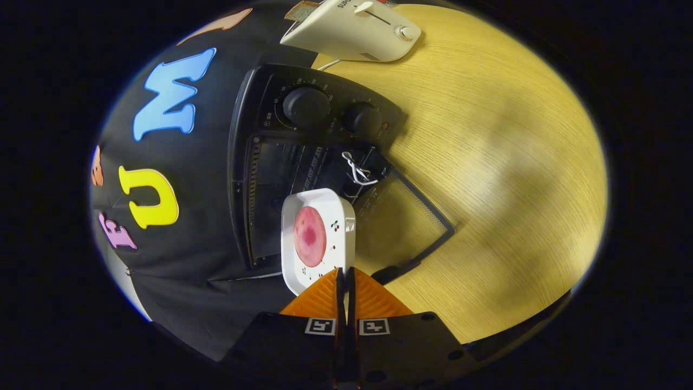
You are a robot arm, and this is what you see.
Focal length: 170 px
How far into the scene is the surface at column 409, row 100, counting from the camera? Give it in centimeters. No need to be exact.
~18 cm.
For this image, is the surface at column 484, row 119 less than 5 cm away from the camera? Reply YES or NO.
NO.
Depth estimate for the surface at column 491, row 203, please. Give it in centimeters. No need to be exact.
~12 cm.
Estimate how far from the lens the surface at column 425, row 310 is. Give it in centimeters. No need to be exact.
~16 cm.
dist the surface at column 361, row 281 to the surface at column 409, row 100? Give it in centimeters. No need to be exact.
~23 cm.
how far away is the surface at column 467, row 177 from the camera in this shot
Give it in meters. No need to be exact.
~0.14 m.
